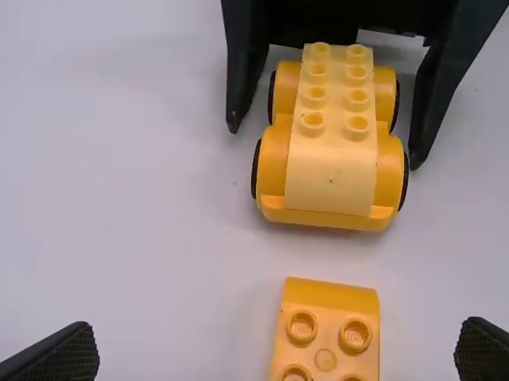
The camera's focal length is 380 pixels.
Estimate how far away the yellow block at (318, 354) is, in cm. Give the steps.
Actual span ≈ 3.1 cm
Opposite edges: (273, 354), (378, 356)
Span in the image = √((378 − 273)² + (356 − 354)²) = 105 px
Distance = focal length × actual span / span in the image = 380 × 3.1 / 105 = 11.2 cm
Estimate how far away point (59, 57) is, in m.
0.236
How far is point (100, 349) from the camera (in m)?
0.132
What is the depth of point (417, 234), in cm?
15.9
